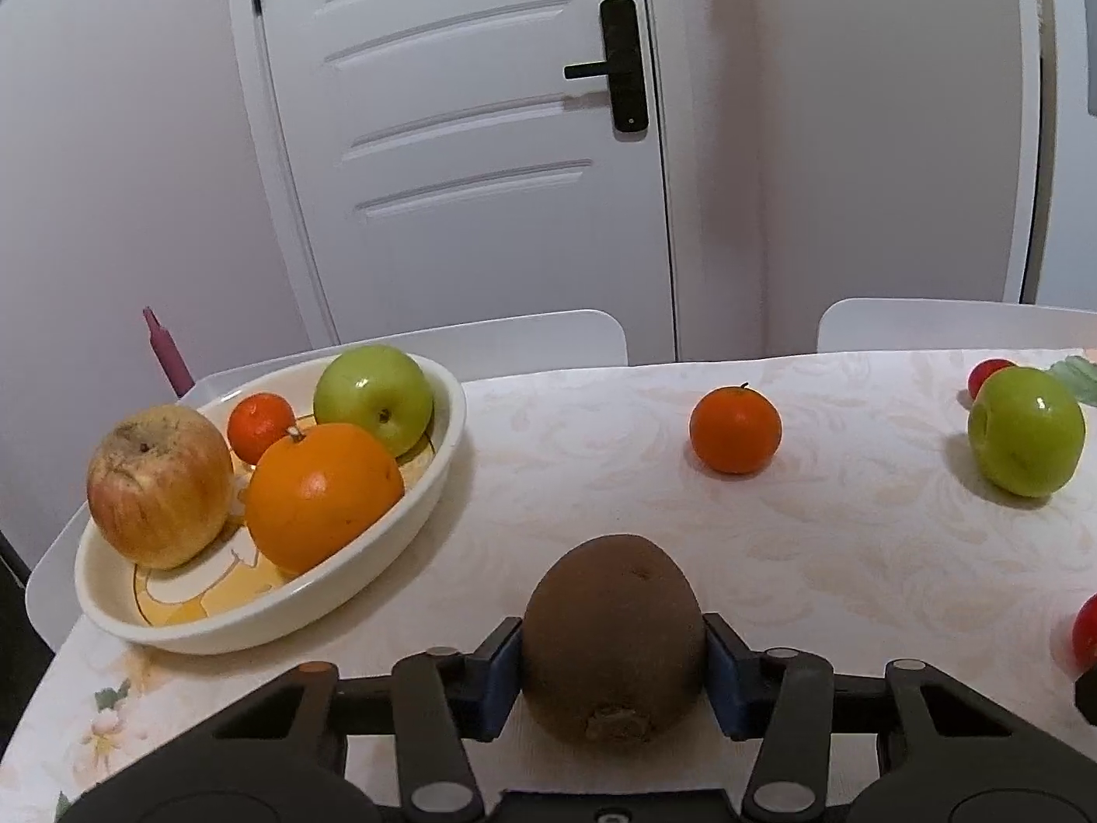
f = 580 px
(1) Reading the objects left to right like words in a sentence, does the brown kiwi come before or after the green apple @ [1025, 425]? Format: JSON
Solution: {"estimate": "before"}
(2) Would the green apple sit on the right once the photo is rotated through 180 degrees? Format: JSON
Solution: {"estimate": "no"}
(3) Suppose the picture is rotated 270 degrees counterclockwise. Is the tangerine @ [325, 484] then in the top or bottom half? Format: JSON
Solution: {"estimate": "top"}
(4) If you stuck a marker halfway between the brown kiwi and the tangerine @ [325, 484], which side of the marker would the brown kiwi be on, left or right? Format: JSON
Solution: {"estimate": "right"}
